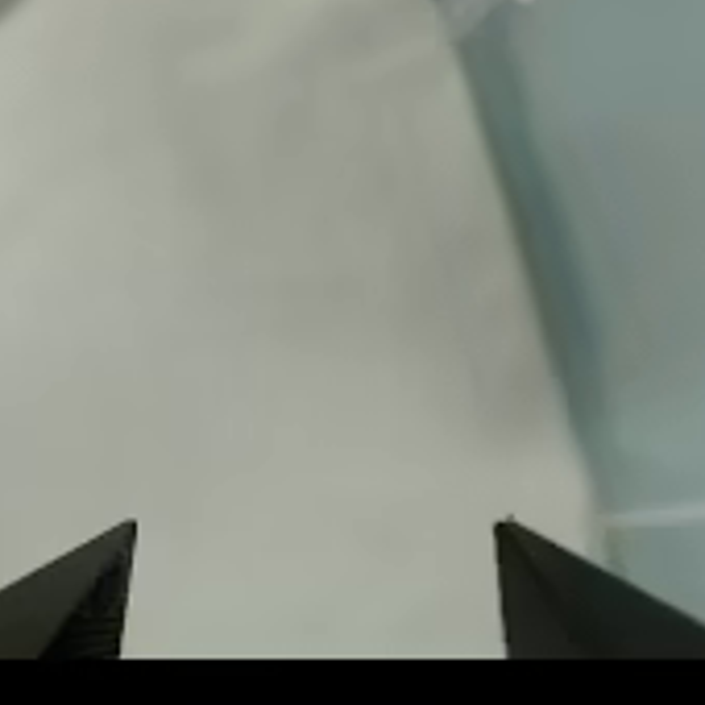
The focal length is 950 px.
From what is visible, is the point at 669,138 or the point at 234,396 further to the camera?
the point at 234,396

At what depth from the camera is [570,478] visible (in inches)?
9.02

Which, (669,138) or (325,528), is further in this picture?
(325,528)

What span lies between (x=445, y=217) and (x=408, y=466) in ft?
0.222

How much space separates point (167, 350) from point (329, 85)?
0.099m

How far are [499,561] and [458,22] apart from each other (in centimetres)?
11.7

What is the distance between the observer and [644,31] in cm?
19.2

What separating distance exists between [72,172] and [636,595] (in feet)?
0.698

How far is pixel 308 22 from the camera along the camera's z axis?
23.3cm

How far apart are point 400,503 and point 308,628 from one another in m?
0.058

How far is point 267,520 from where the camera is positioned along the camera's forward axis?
285 millimetres

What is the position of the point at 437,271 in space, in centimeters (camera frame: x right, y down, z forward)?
(2.1, -2.0, 23.2)

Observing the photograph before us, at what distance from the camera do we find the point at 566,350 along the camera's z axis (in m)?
0.220

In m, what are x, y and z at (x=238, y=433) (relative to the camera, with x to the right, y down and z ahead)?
(-0.034, 0.024, 0.283)

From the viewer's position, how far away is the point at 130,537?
0.185 metres

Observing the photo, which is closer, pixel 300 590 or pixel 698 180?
pixel 698 180

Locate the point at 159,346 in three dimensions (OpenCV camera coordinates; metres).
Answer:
(-0.059, -0.002, 0.290)

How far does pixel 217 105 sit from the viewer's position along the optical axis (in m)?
0.255

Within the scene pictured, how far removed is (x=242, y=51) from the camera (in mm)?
246

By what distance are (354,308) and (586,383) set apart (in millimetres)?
63

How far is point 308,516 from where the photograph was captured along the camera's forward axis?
27.6 centimetres
